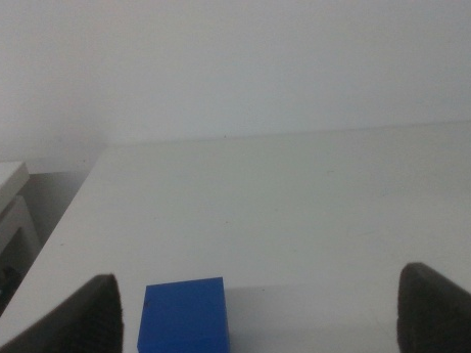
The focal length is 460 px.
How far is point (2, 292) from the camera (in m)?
0.473
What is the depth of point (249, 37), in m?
0.589
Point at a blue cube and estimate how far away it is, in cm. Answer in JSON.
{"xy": [183, 341], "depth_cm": 26.8}
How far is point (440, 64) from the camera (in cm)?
60.4
